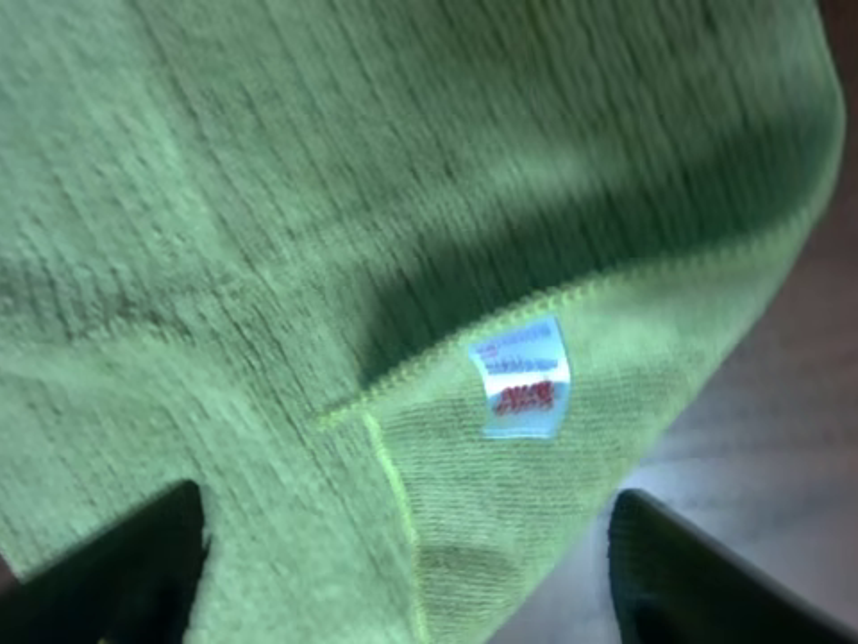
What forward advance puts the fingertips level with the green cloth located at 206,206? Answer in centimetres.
Ignoring sideways offset, the green cloth located at 206,206 is ahead of the fingertips along the gripper's pointing direction by 8.0 centimetres.
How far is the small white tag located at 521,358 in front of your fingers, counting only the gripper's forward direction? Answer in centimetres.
In the pointing direction, the distance still to close between the jaws and the small white tag located at 521,358 is 5.6 centimetres.
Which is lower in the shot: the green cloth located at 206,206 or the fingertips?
The fingertips are lower in the shot.
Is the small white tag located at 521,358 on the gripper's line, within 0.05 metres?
Yes.
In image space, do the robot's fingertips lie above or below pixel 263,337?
The robot's fingertips appear below pixel 263,337 in the camera image.
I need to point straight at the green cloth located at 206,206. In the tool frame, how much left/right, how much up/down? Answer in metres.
To center the green cloth located at 206,206 on the tool axis, the gripper moves 0.053 metres left and 0.035 metres up.
